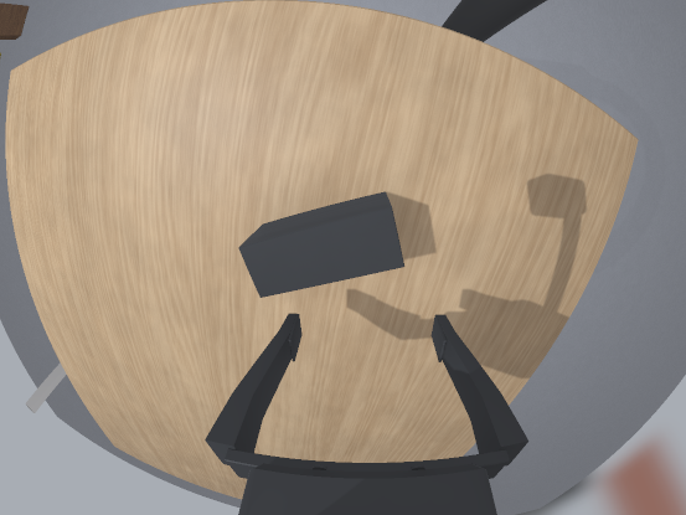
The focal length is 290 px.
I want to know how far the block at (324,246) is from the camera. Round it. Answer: 16 cm
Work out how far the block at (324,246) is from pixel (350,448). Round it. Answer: 32 cm
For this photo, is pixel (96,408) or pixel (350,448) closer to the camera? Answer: pixel (350,448)
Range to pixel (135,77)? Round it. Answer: 16 cm
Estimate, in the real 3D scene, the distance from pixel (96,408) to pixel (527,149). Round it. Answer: 83 cm
